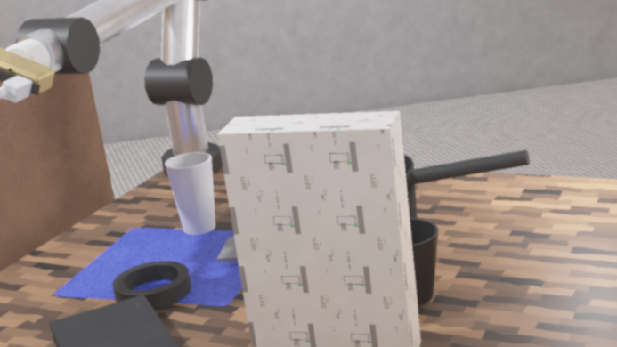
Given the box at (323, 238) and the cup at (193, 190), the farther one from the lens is the cup.
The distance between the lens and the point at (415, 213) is 147.0 cm.
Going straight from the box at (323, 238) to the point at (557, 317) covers 31.3 cm.
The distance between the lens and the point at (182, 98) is 175.9 cm.
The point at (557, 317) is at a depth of 118.9 cm.
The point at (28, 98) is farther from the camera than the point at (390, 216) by 77.8 cm.
